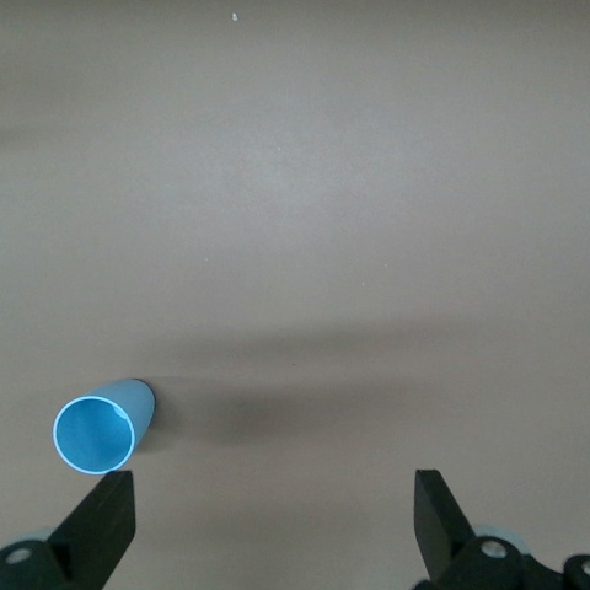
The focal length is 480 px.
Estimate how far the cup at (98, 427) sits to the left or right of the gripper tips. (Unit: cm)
22 centimetres left
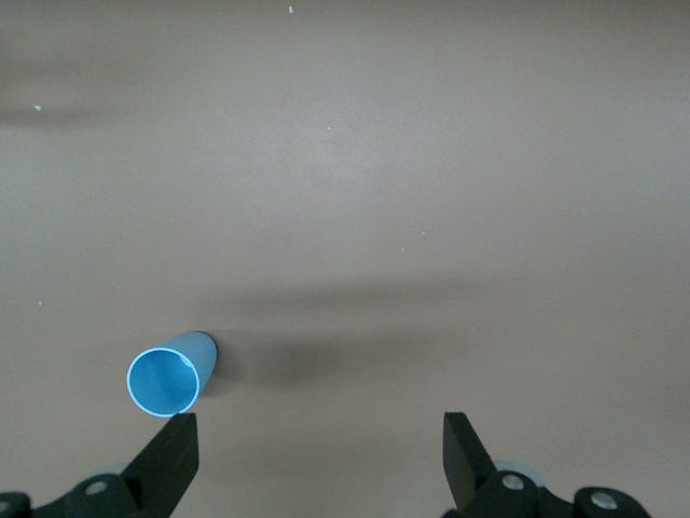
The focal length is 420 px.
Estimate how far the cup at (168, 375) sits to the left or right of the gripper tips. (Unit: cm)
21 centimetres left
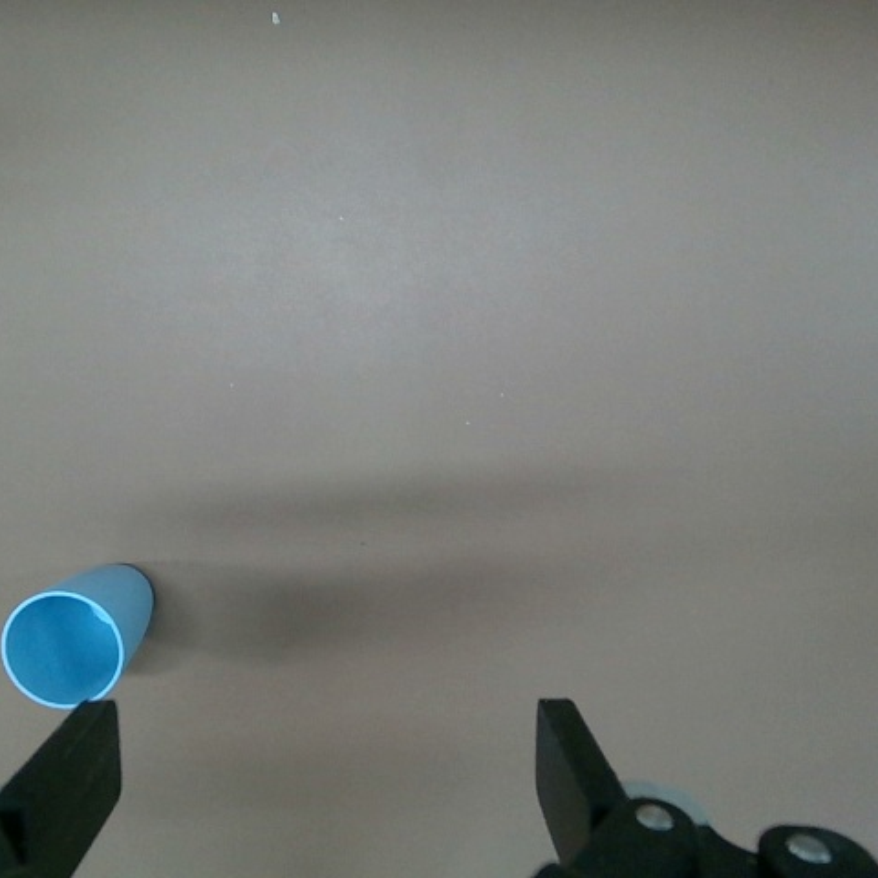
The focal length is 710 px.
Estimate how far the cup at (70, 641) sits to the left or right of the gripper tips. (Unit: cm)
21 centimetres left
